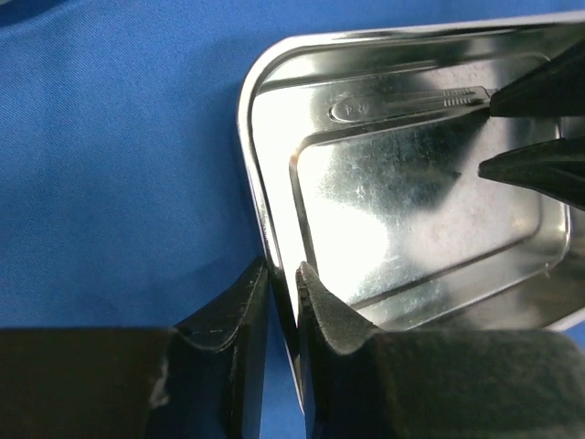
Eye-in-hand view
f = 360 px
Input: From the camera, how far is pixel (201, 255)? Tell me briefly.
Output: Somewhere near 16 centimetres.
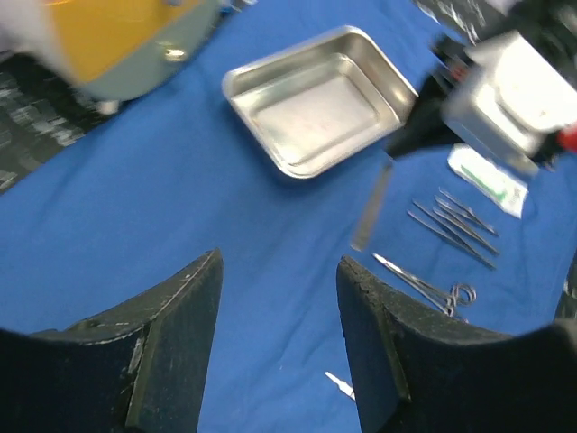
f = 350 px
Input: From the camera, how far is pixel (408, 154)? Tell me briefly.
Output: Somewhere near 32 centimetres.
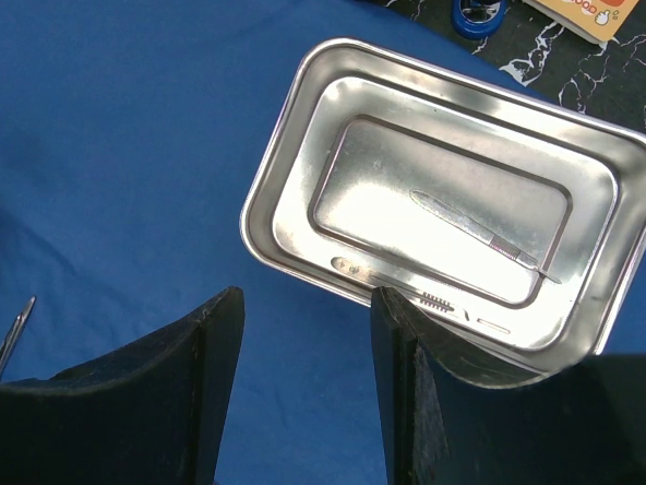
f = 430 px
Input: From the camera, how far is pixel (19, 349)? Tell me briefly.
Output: Somewhere near 36 centimetres.
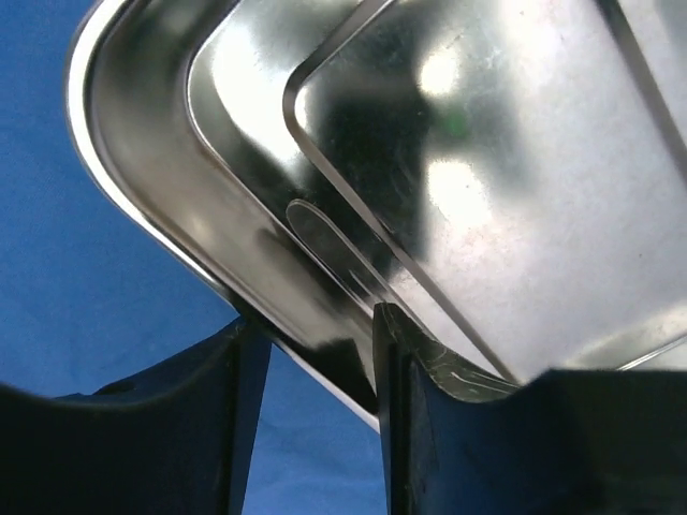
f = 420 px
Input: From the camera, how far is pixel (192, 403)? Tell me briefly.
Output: Somewhere near 7 centimetres.
